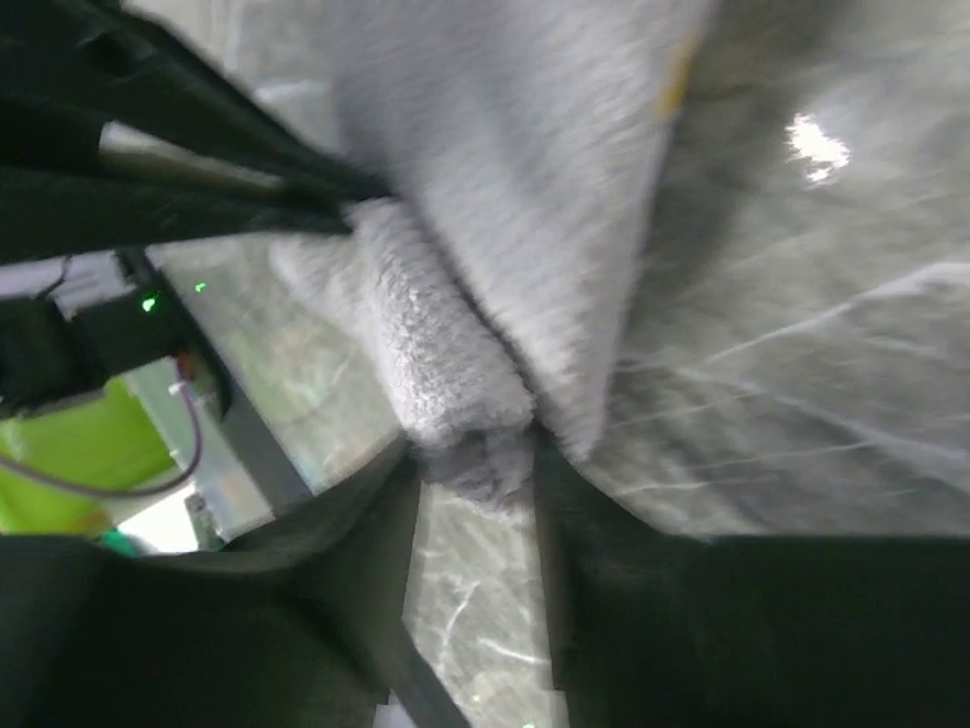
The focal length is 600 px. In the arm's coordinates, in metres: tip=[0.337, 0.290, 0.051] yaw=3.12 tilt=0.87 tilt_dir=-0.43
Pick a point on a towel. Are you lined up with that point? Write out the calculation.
Towel: at (513, 122)
Where the gripper would land if lowered vertically: (475, 434)
Gap right in the image ≈ -0.008 m (measured parallel to the ground, though from here the point appears right of the landing spot)
Gap up in the image ≈ 0.070 m
Image right, in the arm's axes = (cos(yaw), sin(yaw)) = (cos(3.12), sin(3.12)) = (-1.000, 0.022)
Image up, in the arm's axes = (-sin(yaw), cos(yaw)) = (-0.022, -1.000)
Move = gap right × image right + gap up × image up = -0.008 × (-1.000, 0.022) + 0.070 × (-0.022, -1.000) = (0.006, -0.070) m
Target = tip + move = (0.337, 0.290) + (0.006, -0.070) = (0.343, 0.220) m
Distance to move = √(0.006² + (-0.070)²) = 0.070 m
Lined up (within 0.02 m)? 0.070 ≥ 0.02, so no
